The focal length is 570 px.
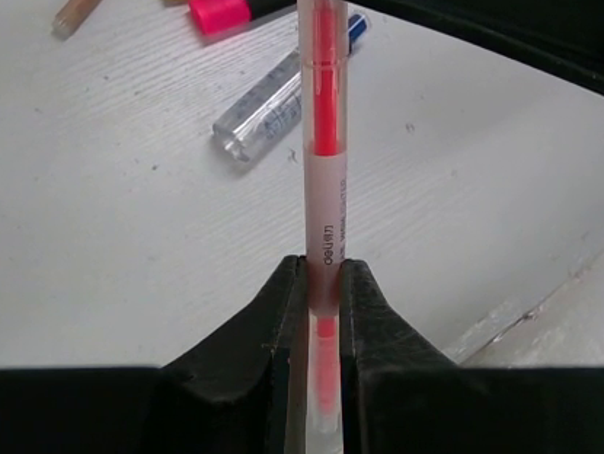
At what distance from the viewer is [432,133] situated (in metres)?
0.406

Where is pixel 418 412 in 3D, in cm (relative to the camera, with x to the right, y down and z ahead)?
(0.7, 1.1, 3.2)

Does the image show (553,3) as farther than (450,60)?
No

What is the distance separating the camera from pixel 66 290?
0.338m

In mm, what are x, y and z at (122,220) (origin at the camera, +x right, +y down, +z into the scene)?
(-106, -4, 349)

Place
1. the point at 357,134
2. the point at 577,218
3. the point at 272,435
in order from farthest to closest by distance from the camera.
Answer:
the point at 577,218 > the point at 357,134 > the point at 272,435

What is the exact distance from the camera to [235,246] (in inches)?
14.31

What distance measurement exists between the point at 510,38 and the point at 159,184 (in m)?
0.282

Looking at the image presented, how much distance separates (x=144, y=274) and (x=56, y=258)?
1.95 inches

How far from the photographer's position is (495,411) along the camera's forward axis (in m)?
0.032

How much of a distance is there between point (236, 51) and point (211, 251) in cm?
13.3

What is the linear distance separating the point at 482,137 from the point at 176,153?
0.724ft

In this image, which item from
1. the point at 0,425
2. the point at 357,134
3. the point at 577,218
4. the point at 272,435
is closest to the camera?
the point at 0,425

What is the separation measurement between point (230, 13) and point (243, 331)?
313mm

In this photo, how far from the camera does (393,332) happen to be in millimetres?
92

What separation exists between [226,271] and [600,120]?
12.76 inches

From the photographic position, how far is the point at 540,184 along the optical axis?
423mm

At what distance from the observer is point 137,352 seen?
0.343 meters

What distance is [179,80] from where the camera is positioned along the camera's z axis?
367 millimetres

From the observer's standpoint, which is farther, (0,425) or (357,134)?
(357,134)

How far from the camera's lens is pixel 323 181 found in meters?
0.126

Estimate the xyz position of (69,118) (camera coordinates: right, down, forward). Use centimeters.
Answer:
(-13.8, -6.5, 34.9)

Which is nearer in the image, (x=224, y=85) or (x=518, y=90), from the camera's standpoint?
(x=224, y=85)
